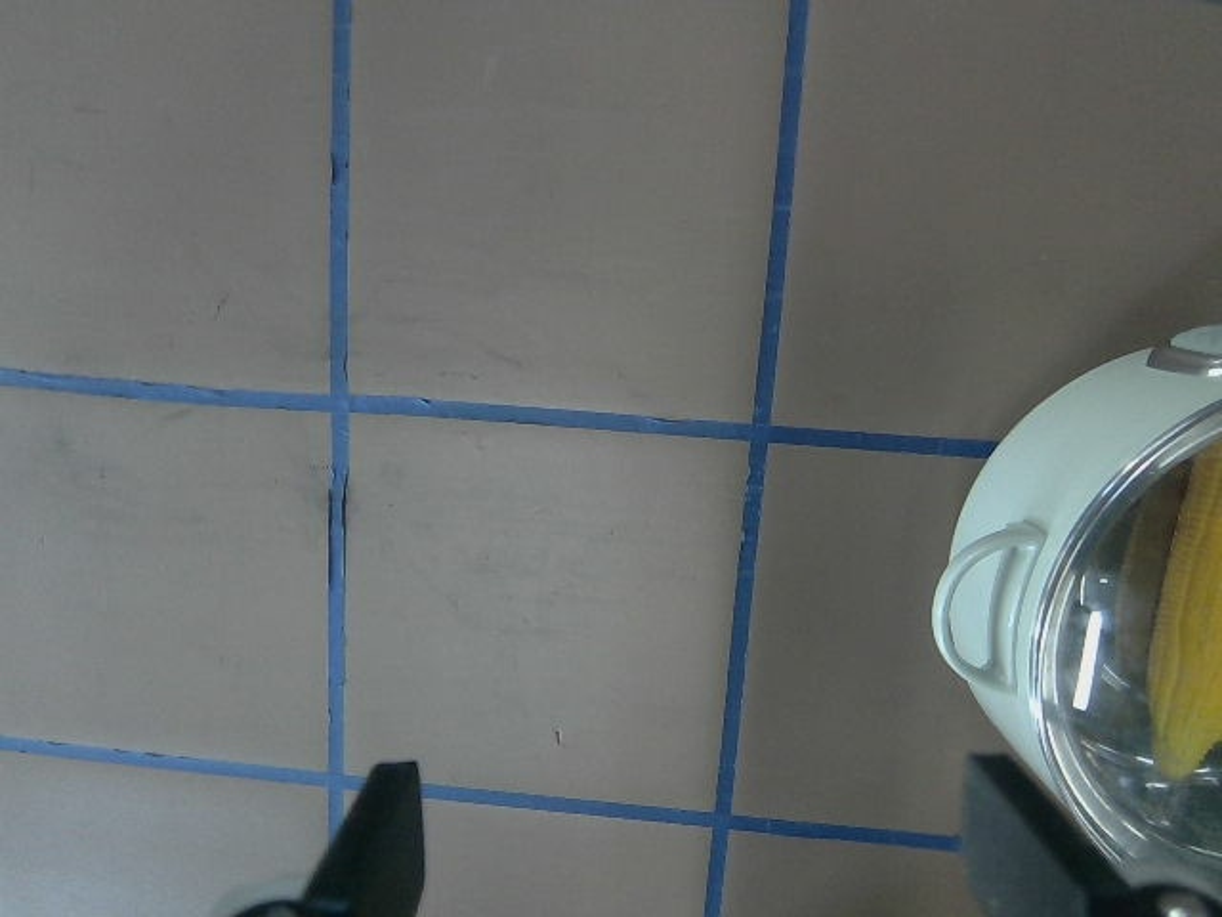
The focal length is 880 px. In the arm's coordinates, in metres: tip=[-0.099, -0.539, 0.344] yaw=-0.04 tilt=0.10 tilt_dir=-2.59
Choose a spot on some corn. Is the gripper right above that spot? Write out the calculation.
Corn: pixel (1186, 648)
Where the gripper would land: (691, 463)
Error right in the picture ≈ 0.236 m
Error up in the picture ≈ -0.077 m
Picture right, in the arm's axes = (cos(yaw), sin(yaw)) = (cos(-0.04), sin(-0.04)) = (0.999, -0.040)
Picture up, in the arm's axes = (-sin(yaw), cos(yaw)) = (0.040, 0.999)
Move = error right * picture right + error up * picture up = 0.236 * (0.999, -0.040) + (-0.077) * (0.040, 0.999) = (0.233, -0.086) m
Goal = tip + move = (-0.099, -0.539) + (0.233, -0.086) = (0.134, -0.625) m
Distance to move = sqrt(0.233^2 + (-0.086)^2) = 0.248 m
Lined up (within 0.02 m)? 0.248 >= 0.02, so no
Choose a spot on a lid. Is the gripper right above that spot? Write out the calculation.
Lid: pixel (1127, 667)
Where the gripper would land: (691, 463)
Error right in the picture ≈ 0.216 m
Error up in the picture ≈ -0.091 m
Picture right, in the arm's axes = (cos(yaw), sin(yaw)) = (cos(-0.04), sin(-0.04)) = (0.999, -0.040)
Picture up, in the arm's axes = (-sin(yaw), cos(yaw)) = (0.040, 0.999)
Move = error right * picture right + error up * picture up = 0.216 * (0.999, -0.040) + (-0.091) * (0.040, 0.999) = (0.212, -0.100) m
Goal = tip + move = (-0.099, -0.539) + (0.212, -0.100) = (0.113, -0.639) m
Distance to move = sqrt(0.212^2 + (-0.100)^2) = 0.234 m
Lined up (within 0.02 m)? 0.234 >= 0.02, so no
